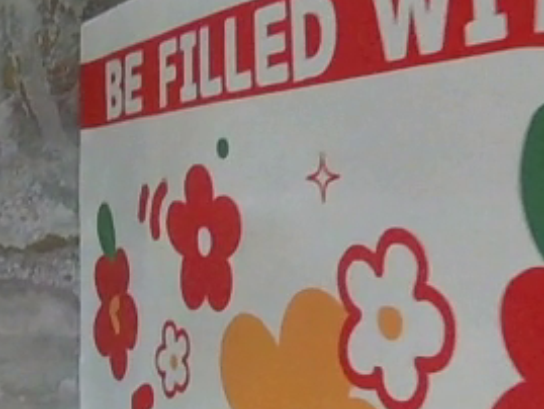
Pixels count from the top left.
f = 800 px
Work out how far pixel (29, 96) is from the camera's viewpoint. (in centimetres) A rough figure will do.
25 cm.

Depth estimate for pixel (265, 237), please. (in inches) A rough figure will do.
7 in.

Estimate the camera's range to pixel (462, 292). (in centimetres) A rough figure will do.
13 cm.

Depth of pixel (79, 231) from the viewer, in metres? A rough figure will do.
0.26 m.

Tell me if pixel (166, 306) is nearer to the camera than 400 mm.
Yes.

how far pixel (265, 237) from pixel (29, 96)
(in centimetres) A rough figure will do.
11 cm.

